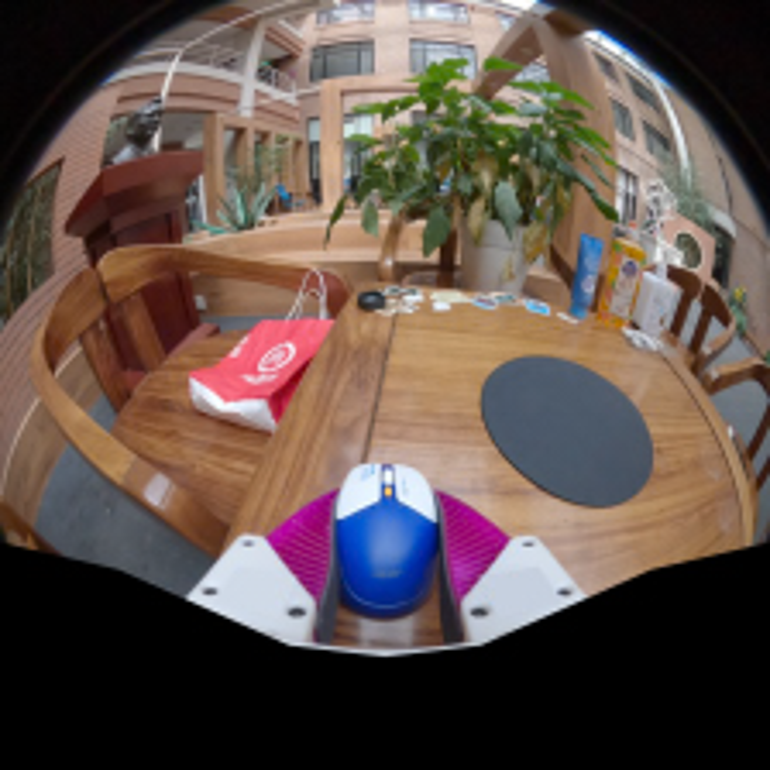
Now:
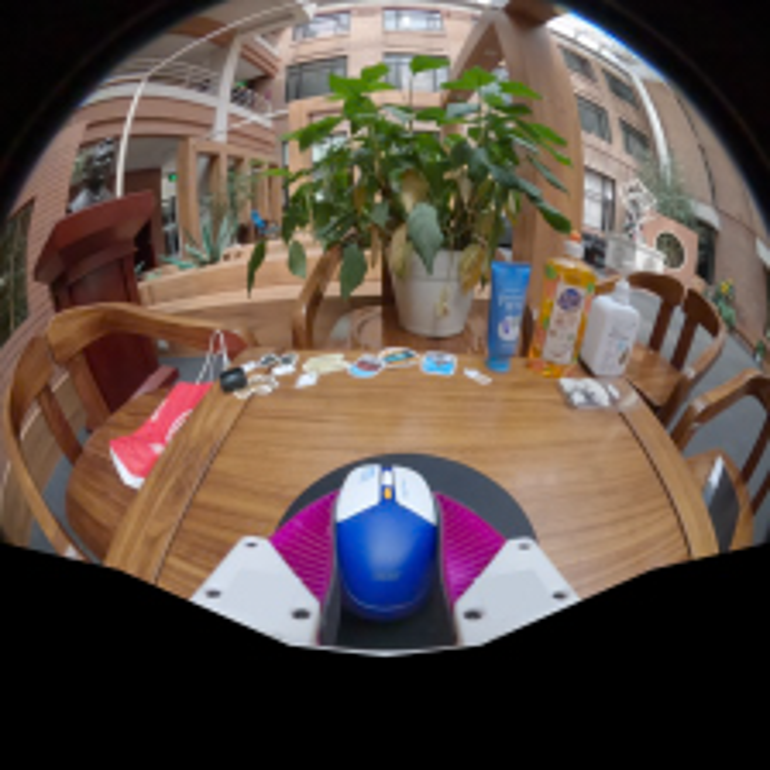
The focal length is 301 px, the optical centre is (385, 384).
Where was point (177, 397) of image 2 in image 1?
[263, 333]
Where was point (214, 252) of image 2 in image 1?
[250, 218]
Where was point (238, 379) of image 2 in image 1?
[377, 301]
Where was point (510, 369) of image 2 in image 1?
[586, 317]
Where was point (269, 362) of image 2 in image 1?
[397, 292]
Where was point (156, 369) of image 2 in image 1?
[197, 325]
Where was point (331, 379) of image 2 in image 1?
[462, 308]
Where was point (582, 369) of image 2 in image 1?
[633, 326]
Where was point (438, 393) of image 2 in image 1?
[546, 325]
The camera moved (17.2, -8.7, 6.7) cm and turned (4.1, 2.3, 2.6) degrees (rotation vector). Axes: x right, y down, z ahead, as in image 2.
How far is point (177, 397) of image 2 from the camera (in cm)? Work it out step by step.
Same point in image 1: (263, 333)
Lens distortion: too large to triangulate
Depth ≈ 57.2 cm
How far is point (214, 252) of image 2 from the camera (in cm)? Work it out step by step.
Same point in image 1: (250, 218)
Lens distortion: too large to triangulate
Depth ≈ 230.5 cm
